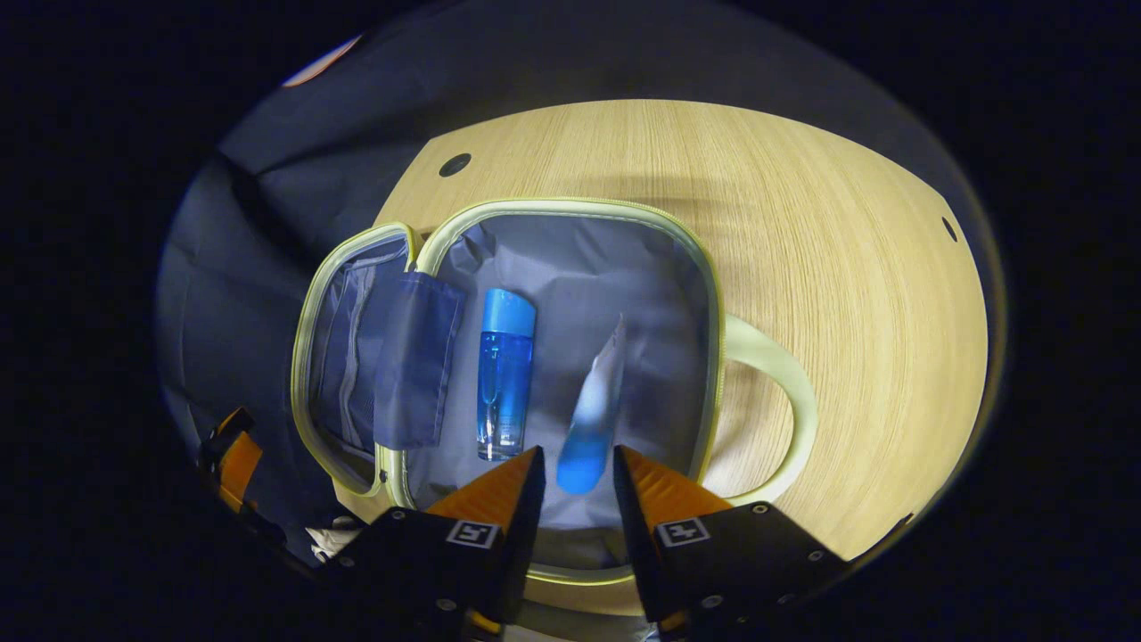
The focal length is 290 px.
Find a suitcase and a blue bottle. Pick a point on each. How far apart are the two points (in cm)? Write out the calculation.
Suitcase: pixel (570, 205), depth ≈ 17.9 cm
Blue bottle: pixel (504, 374), depth ≈ 20.7 cm
Difference in the image plane ≈ 14.3 cm
Depth difference = 20.7 - 17.9 = 2.8 cm
Distance = sqrt(difference in the image plane^2 + depth difference^2) = sqrt(14.3^2 + 2.8^2) = 14.6 cm
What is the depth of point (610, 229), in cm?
18.4
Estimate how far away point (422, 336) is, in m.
0.201
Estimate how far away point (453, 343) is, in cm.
23.3
